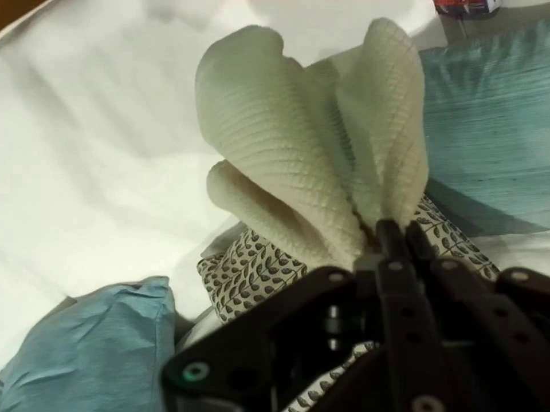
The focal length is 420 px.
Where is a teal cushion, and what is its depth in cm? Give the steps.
Location: (523, 181)
Edges: (522, 27), (531, 232)
Size in pixels = √((531 − 522)² + (232 − 27)²) = 205 px
True size ≈ 29.2 cm
Distance from the camera = focal length × true size / size in pixels = 420 × 29.2 / 205 = 59.8 cm
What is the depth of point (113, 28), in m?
0.607
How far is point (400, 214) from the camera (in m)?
0.161
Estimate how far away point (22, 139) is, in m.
0.680
